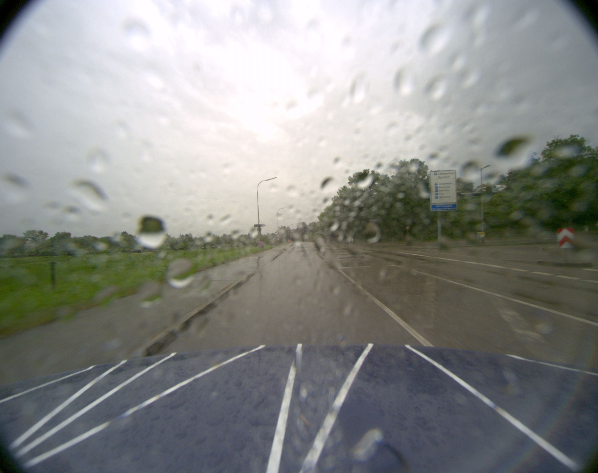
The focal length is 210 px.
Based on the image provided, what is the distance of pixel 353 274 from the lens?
29.3 feet

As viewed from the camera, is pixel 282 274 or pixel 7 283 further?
pixel 7 283

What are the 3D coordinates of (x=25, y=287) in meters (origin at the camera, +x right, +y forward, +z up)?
(-24.67, 18.82, -4.32)

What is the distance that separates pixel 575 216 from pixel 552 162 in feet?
28.4

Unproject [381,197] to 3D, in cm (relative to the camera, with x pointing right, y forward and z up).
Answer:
(1648, 4255, 840)

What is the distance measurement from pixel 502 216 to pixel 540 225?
4.97m

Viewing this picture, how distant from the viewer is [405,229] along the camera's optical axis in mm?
43165

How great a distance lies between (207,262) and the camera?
1181 cm

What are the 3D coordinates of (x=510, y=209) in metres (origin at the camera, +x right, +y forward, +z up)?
(33.39, 33.37, 4.60)

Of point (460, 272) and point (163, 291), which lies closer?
point (163, 291)

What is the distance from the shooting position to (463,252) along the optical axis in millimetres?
14764

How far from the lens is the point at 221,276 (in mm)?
8935

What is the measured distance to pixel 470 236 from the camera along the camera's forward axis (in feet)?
116

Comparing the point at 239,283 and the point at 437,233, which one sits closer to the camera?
the point at 239,283

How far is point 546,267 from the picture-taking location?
26.6 ft

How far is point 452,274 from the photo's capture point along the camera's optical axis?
8214mm

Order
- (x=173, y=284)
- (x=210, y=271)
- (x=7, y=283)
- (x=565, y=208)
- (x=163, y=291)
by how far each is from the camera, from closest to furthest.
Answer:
(x=163, y=291) < (x=173, y=284) < (x=210, y=271) < (x=7, y=283) < (x=565, y=208)

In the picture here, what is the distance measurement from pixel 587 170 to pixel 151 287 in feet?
159

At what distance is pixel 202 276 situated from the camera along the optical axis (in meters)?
9.05

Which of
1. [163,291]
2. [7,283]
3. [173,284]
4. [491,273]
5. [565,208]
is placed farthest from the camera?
[565,208]

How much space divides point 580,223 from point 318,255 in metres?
41.2

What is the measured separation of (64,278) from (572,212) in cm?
6578

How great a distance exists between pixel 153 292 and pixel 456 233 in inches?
1745
